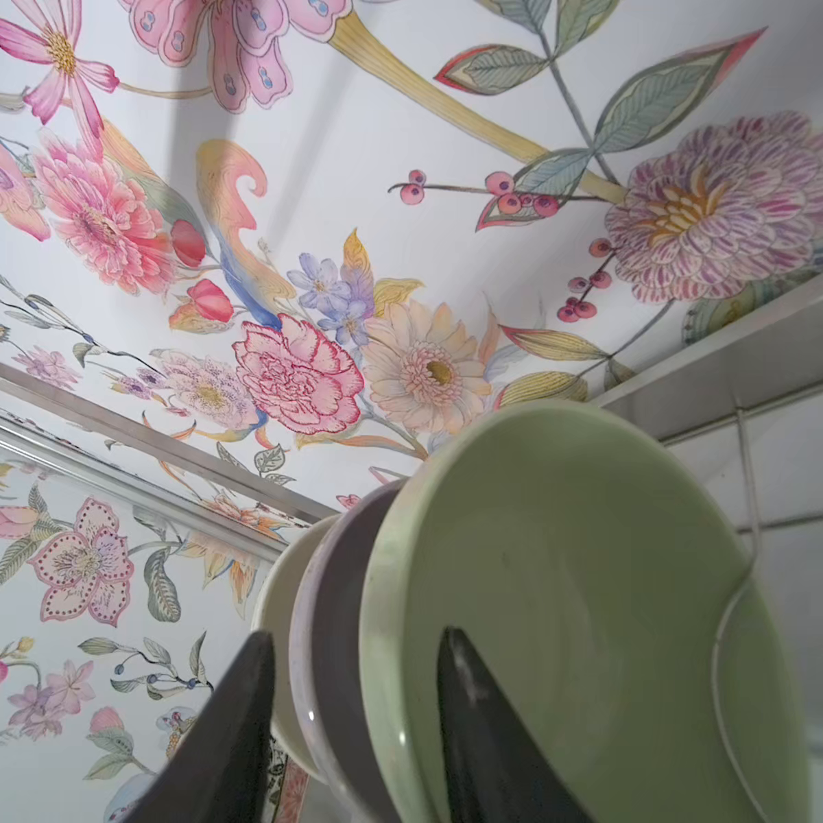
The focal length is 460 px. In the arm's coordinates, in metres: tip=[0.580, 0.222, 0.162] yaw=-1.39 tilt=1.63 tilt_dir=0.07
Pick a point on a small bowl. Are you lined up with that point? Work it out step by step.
Small bowl: at (273, 610)
Where the gripper would land if lowered vertically: (362, 659)
Gap right in the picture ≈ -0.091 m
Gap up in the picture ≈ 0.100 m
Picture right, in the arm's axes = (cos(yaw), sin(yaw)) = (cos(-1.39), sin(-1.39)) = (0.180, -0.984)
Picture up, in the arm's axes = (-sin(yaw), cos(yaw)) = (0.984, 0.180)
Move = gap right * picture right + gap up * picture up = -0.091 * (0.180, -0.984) + 0.100 * (0.984, 0.180) = (0.082, 0.108) m
New position = tip + move = (0.580, 0.222) + (0.082, 0.108) = (0.662, 0.330) m
Length of the move = sqrt(0.082^2 + 0.108^2) = 0.136 m
Lined up (within 0.02 m)? 0.136 >= 0.02, so no
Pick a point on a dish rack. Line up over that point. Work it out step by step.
Dish rack: at (726, 387)
Where the gripper would land if lowered vertically: (362, 659)
Gap right in the picture ≈ 0.088 m
Gap up in the picture ≈ 0.067 m
Picture right, in the arm's axes = (cos(yaw), sin(yaw)) = (cos(-1.39), sin(-1.39)) = (0.180, -0.984)
Picture up, in the arm's axes = (-sin(yaw), cos(yaw)) = (0.984, 0.180)
Move = gap right * picture right + gap up * picture up = 0.088 * (0.180, -0.984) + 0.067 * (0.984, 0.180) = (0.082, -0.075) m
New position = tip + move = (0.580, 0.222) + (0.082, -0.075) = (0.662, 0.147) m
Length of the move = sqrt(0.082^2 + (-0.075)^2) = 0.111 m
Already lined up (within 0.02 m)? 0.111 >= 0.02, so no
